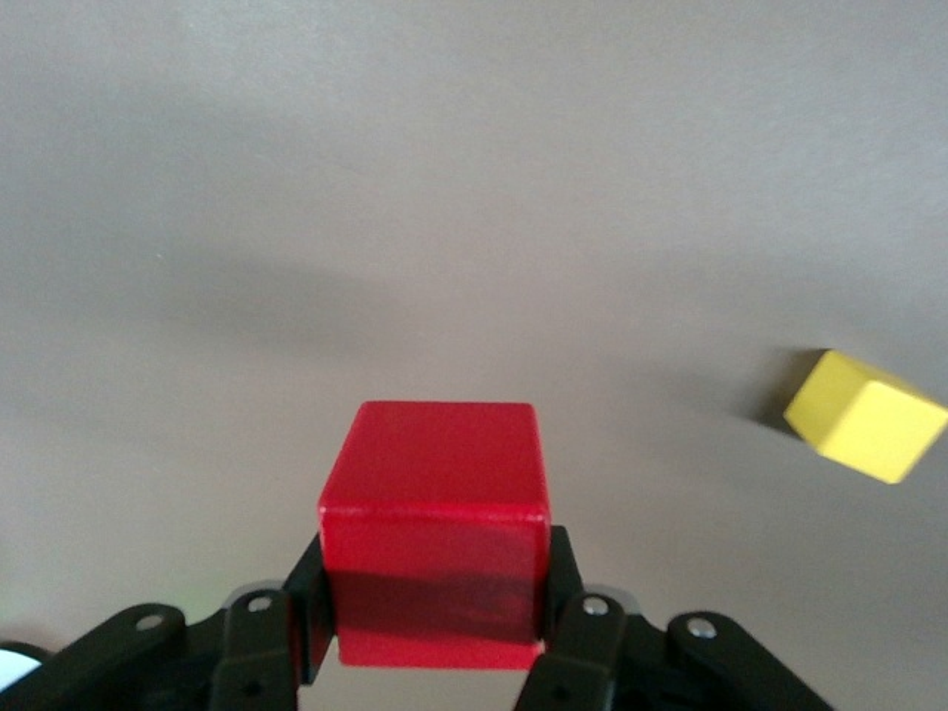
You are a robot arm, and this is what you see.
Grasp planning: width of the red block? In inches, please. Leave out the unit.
1.9

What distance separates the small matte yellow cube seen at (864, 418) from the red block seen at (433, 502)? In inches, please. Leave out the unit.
11.0

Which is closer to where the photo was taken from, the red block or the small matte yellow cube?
red block

